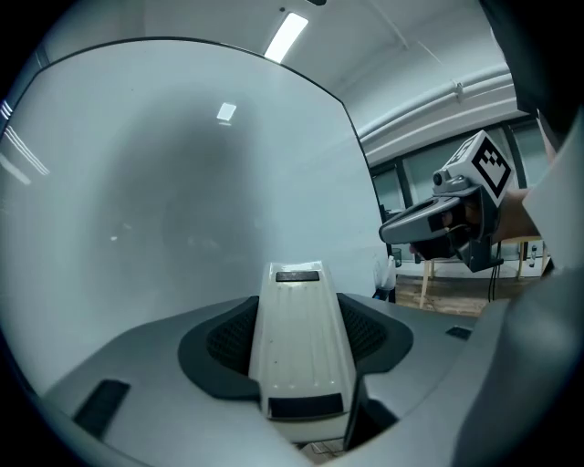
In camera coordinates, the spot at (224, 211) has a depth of 7 inches.
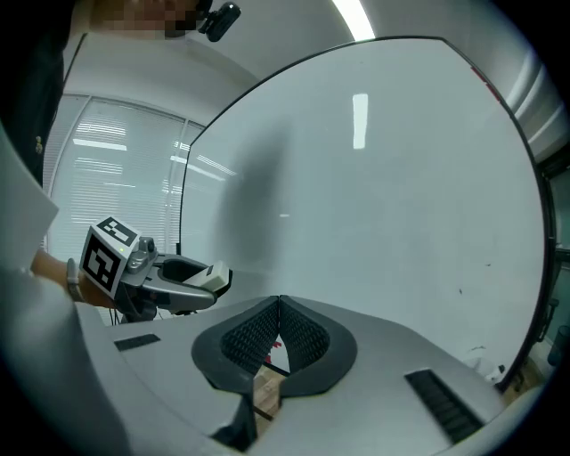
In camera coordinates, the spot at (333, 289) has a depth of 8 inches.
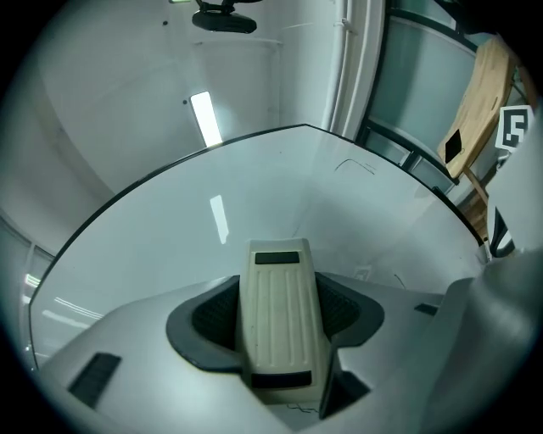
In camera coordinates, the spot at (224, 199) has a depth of 6 inches.
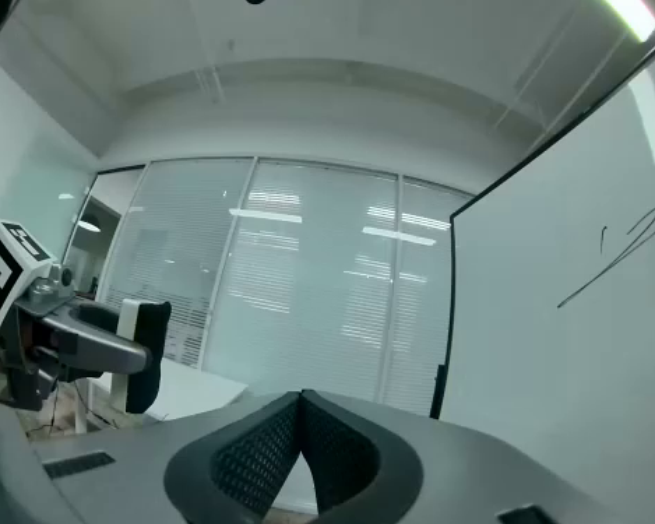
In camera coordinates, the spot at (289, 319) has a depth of 45 inches.
